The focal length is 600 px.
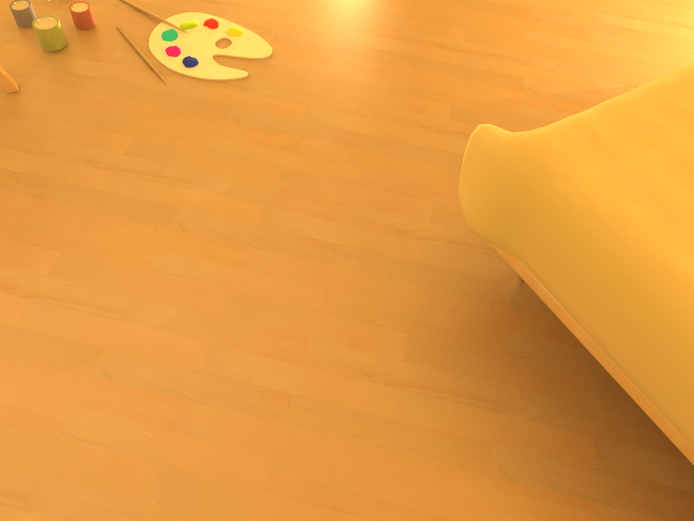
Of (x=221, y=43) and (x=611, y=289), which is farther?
(x=221, y=43)

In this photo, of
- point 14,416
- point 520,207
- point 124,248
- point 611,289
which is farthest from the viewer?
point 124,248

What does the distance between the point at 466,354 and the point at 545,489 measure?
11.8 inches

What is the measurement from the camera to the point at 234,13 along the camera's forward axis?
6.36 ft

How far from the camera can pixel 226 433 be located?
1.15m

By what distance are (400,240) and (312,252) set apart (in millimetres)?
216

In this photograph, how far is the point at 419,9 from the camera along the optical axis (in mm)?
2027

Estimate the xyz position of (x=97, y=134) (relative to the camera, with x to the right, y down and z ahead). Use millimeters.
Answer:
(-655, -331, 1580)

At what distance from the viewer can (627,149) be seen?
106 cm

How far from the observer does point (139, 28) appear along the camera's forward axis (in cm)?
186

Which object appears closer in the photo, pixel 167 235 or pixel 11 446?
pixel 11 446

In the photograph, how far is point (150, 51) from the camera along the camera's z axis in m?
1.80

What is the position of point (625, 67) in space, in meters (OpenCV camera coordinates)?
(0.89, -0.61, 1.92)

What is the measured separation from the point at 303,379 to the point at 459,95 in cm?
101

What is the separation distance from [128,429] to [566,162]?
3.06 feet

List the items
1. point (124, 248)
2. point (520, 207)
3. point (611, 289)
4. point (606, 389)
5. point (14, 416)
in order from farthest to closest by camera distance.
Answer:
point (124, 248) > point (606, 389) > point (14, 416) > point (520, 207) > point (611, 289)

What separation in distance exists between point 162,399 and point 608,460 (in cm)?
88

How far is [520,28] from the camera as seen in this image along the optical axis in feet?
6.57

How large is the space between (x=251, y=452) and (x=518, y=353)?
591 millimetres

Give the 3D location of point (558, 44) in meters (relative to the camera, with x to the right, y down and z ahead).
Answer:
(0.69, -0.71, 1.96)

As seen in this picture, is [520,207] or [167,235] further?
[167,235]

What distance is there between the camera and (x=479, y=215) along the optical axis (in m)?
1.10

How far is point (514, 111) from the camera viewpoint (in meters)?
1.75
